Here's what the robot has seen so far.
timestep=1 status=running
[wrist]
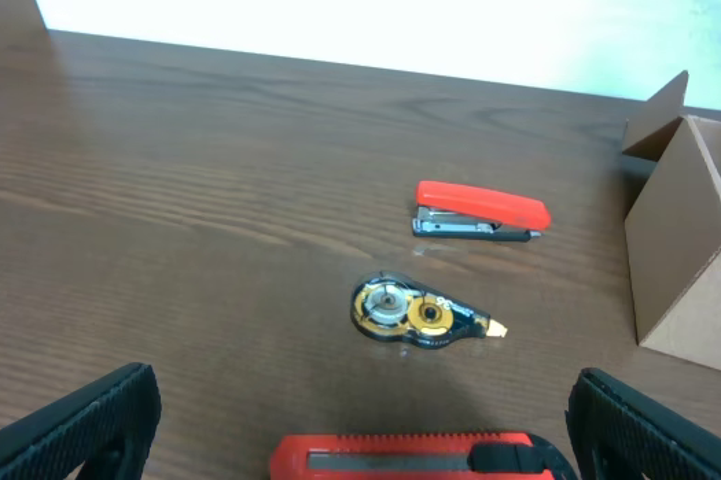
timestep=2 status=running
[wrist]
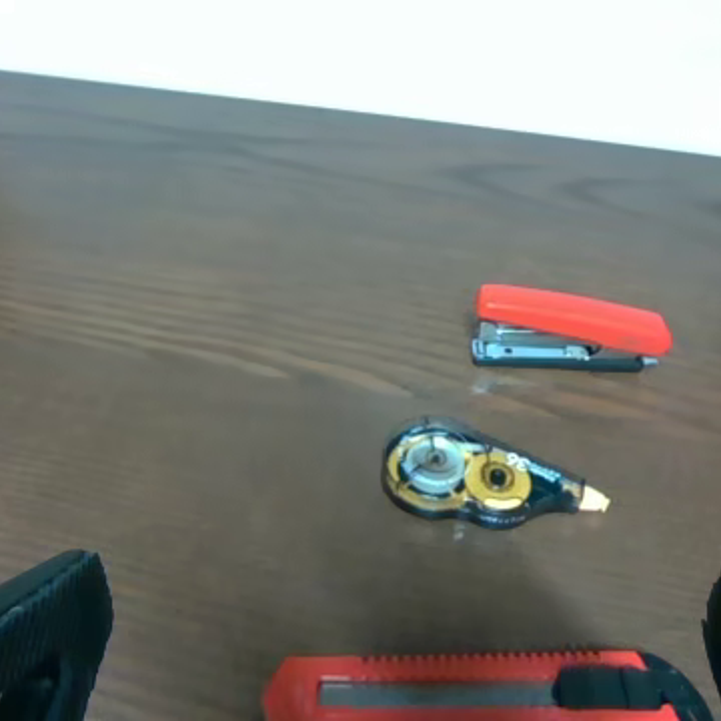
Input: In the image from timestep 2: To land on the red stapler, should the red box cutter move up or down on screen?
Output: up
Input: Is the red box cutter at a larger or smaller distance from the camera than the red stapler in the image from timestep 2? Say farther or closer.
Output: closer
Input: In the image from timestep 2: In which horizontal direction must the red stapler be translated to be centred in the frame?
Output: left
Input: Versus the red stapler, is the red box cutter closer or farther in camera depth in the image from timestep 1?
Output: closer
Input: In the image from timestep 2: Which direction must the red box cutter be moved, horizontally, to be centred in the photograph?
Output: left
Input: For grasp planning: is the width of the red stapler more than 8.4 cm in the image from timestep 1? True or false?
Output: false
